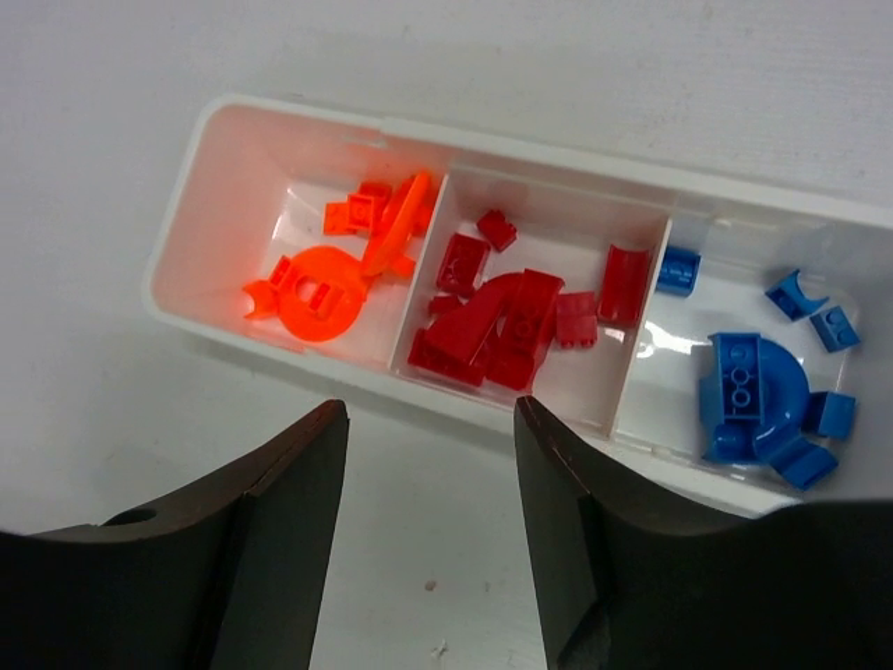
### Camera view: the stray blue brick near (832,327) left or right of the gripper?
right

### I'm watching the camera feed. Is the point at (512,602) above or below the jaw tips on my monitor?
below

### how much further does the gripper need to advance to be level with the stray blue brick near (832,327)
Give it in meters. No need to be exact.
0.05 m

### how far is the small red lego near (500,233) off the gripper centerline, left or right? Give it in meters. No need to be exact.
0.03 m to the right

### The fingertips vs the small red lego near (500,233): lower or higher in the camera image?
lower

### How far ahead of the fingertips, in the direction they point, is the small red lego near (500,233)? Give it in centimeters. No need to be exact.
11 cm

